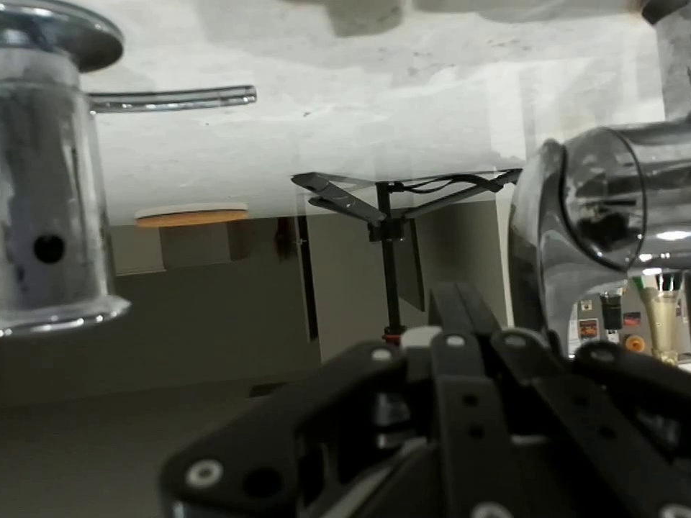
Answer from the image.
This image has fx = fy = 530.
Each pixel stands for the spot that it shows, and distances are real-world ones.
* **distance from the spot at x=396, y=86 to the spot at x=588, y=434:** 0.18 meters
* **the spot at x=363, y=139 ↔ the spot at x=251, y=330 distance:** 5.66 meters
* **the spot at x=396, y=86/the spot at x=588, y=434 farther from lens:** the spot at x=396, y=86
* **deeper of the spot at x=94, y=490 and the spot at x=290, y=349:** the spot at x=290, y=349
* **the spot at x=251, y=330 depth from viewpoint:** 5.86 meters
